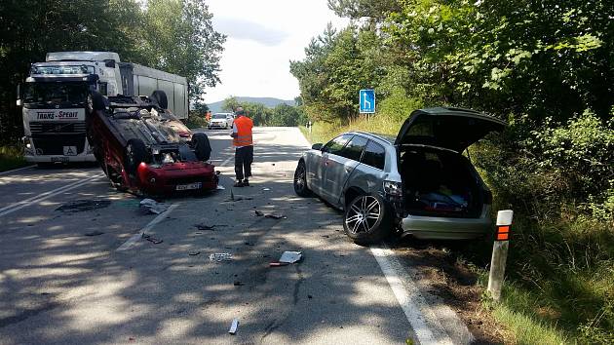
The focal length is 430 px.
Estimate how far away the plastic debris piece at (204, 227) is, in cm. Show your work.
Opposite edges: (194, 226), (214, 226)
True size ≈ 31.2 cm
Size in pixels = 214 - 194 = 20 px
Distance = focal length · true size / size in pixels = 430 · 31.2 / 20 = 670.8 cm
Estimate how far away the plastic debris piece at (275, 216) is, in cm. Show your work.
Opposite edges: (263, 216), (286, 217)
True size ≈ 39.2 cm
Size in pixels = √((286 - 263)² + (217 - 216)²) = 23 px
Distance = focal length · true size / size in pixels = 430 · 39.2 / 23 = 732.9 cm
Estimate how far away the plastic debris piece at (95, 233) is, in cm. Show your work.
Opposite edges: (84, 235), (104, 232)
True size ≈ 28.5 cm
Size in pixels = √((104 - 84)² + (235 - 232)²) = 20 px
Distance = focal length · true size / size in pixels = 430 · 28.5 / 20 = 612.8 cm
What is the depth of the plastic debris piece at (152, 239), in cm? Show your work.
Opposite edges: (142, 234), (161, 243)
True size ≈ 28.9 cm
Size in pixels = √((161 - 142)² + (243 - 234)²) = 21 px
Distance = focal length · true size / size in pixels = 430 · 28.9 / 21 = 591.8 cm
